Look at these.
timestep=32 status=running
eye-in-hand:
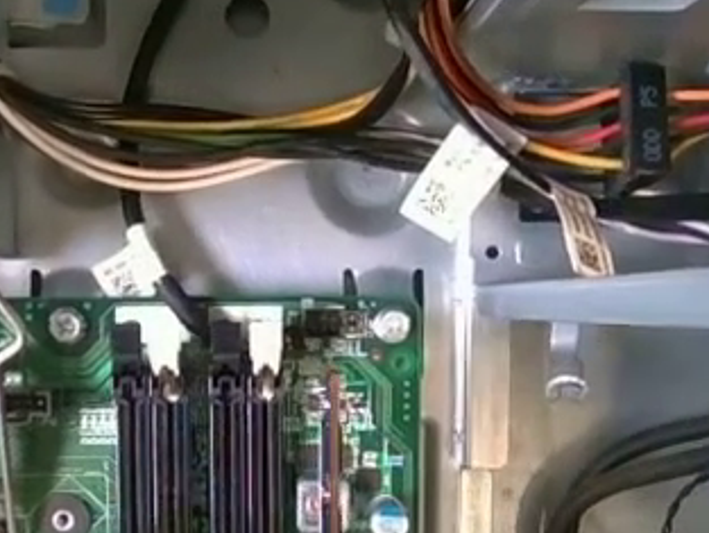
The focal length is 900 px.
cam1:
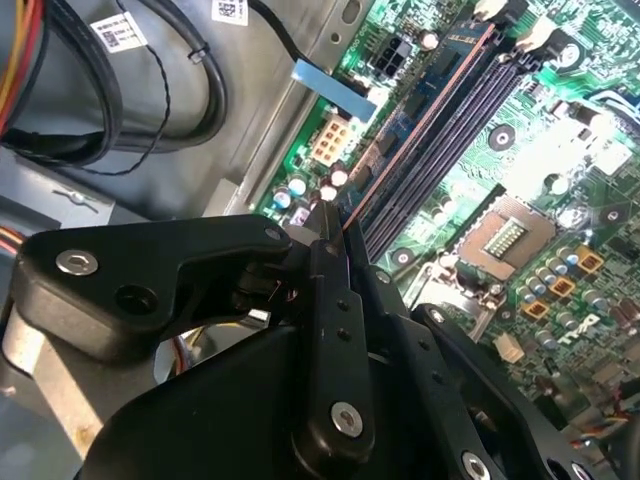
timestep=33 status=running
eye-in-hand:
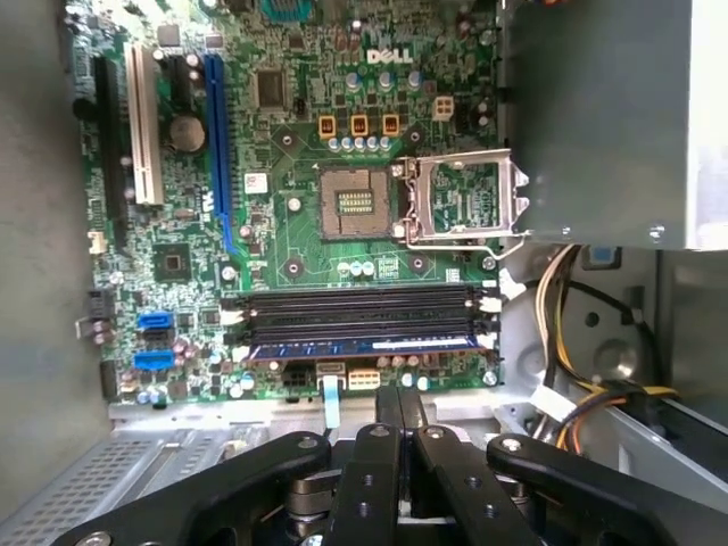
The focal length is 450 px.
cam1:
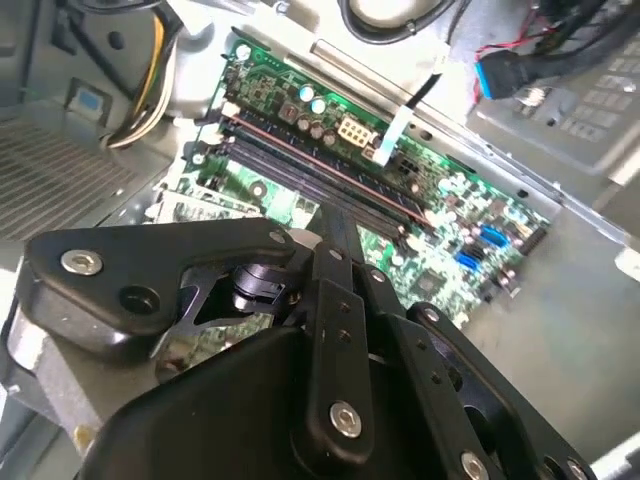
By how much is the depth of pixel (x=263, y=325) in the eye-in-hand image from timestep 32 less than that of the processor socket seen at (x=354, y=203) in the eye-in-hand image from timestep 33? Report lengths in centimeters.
8.4

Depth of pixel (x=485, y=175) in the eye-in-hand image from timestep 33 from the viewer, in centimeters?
26.9

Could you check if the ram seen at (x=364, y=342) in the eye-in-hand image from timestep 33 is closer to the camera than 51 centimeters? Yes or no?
Yes

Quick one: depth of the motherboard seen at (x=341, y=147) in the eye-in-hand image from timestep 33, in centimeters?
26.4

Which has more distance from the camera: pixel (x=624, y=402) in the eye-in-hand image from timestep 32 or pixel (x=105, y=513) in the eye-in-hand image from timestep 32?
pixel (x=624, y=402) in the eye-in-hand image from timestep 32

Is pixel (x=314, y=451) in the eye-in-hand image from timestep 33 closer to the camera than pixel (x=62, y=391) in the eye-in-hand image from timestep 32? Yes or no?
Yes

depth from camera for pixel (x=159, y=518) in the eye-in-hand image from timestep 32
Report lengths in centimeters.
18.8

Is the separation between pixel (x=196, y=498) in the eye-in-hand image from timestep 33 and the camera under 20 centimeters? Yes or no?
Yes

